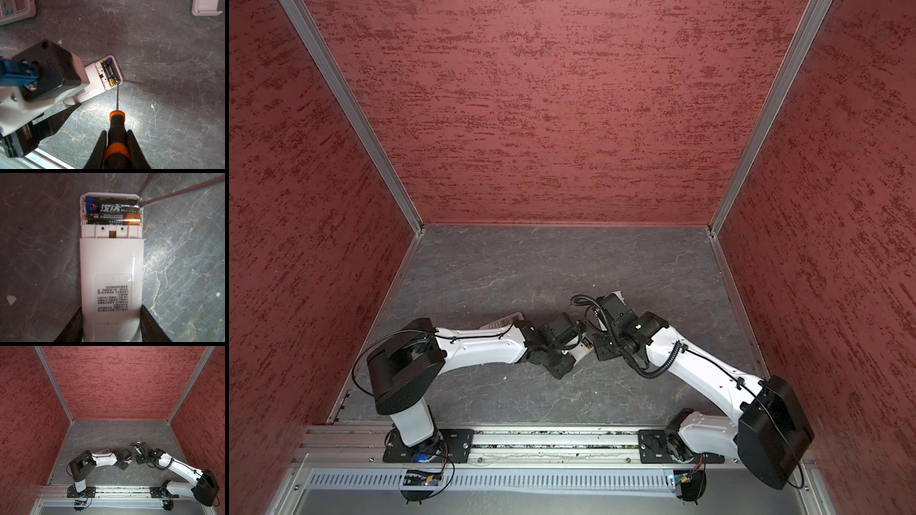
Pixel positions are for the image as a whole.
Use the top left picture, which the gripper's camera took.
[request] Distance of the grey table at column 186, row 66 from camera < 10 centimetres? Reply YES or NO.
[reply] NO
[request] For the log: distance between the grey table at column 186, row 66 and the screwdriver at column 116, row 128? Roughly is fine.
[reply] The estimated distance from the screwdriver at column 116, row 128 to the grey table at column 186, row 66 is 16 centimetres.
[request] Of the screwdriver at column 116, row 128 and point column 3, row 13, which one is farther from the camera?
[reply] Of the two, point column 3, row 13 and the screwdriver at column 116, row 128, the farther is point column 3, row 13.
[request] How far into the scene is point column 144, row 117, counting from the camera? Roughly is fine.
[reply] The range from the camera to point column 144, row 117 is 18 centimetres.
